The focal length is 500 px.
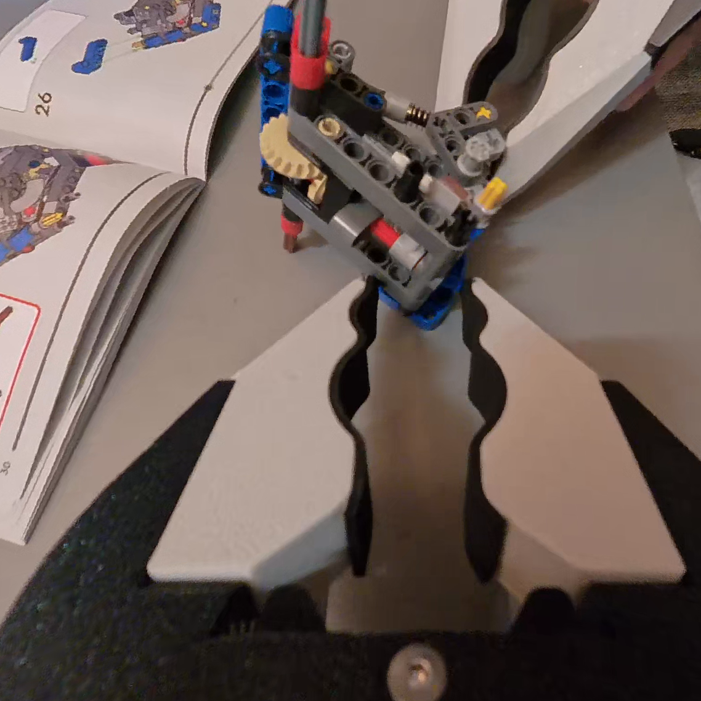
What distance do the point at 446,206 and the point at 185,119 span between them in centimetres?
12.8

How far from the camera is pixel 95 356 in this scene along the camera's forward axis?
0.18 metres

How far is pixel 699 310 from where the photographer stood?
0.509 ft

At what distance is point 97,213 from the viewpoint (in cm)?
17.9

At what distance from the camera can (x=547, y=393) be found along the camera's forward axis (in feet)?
0.29

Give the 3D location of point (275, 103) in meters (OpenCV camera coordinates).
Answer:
(-0.019, -0.069, 0.141)

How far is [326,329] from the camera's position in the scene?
0.369ft

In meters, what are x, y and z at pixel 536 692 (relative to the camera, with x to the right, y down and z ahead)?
(0.019, 0.034, 0.048)

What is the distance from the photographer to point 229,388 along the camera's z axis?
0.323 ft

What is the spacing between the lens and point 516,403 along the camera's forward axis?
0.09 m

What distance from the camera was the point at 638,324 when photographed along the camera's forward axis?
0.517 feet

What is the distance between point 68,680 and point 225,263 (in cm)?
14.9

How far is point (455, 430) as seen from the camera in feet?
0.52

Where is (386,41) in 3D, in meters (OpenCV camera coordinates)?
(0.018, -0.138, 0.216)
